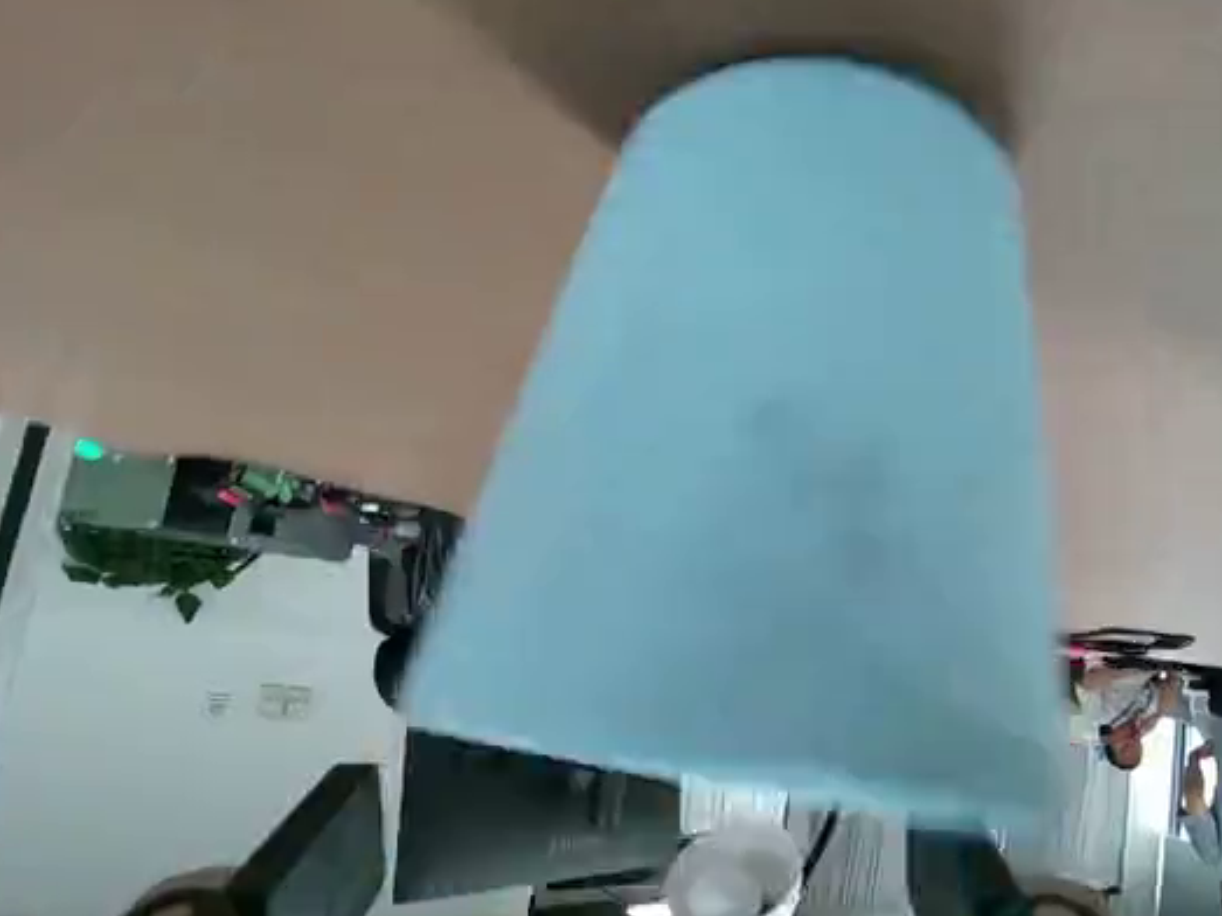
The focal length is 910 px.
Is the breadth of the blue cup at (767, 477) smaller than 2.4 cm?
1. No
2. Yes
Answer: 1. No
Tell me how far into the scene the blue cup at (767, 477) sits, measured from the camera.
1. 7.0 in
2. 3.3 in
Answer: 2. 3.3 in
